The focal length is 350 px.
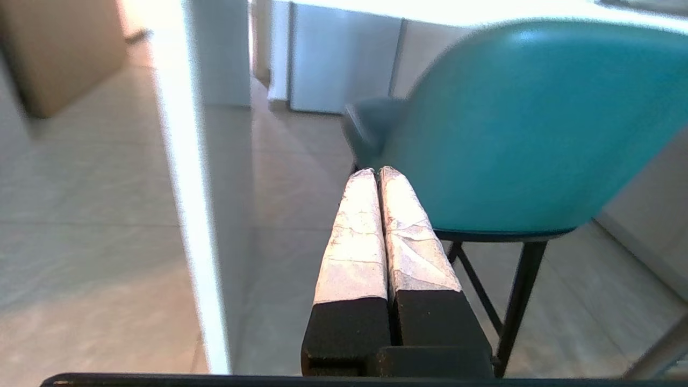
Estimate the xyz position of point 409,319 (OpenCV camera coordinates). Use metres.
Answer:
(0.014, 0.025, 0.074)

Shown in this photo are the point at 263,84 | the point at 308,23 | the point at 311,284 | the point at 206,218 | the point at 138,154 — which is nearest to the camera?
the point at 206,218

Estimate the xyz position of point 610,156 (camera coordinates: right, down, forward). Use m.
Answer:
(0.341, -0.054, 0.447)

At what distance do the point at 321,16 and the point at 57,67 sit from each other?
1416mm

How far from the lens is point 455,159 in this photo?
17.00 inches

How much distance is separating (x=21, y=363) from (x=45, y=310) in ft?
0.470

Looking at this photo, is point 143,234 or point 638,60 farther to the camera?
point 143,234

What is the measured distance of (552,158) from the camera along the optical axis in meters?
0.436

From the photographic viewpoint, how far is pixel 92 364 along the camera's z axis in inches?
32.53

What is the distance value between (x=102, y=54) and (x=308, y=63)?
1365mm

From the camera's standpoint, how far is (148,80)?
7.803 feet

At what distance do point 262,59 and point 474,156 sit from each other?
2.444m

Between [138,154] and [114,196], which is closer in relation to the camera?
[114,196]

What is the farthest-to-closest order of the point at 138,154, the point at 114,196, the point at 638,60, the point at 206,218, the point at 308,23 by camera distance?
the point at 308,23 → the point at 138,154 → the point at 114,196 → the point at 206,218 → the point at 638,60

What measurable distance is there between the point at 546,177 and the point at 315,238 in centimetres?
93.9

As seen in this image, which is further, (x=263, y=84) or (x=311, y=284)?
(x=263, y=84)

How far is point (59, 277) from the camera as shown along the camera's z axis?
3.320 feet

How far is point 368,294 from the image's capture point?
80 millimetres

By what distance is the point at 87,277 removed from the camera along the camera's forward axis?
1.025m

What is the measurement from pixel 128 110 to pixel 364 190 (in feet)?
7.499

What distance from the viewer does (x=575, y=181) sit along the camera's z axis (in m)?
0.474

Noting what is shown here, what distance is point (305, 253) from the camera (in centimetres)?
123.0

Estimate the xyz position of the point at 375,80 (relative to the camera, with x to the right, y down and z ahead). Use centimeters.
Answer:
(19.1, -72.2, 215.4)
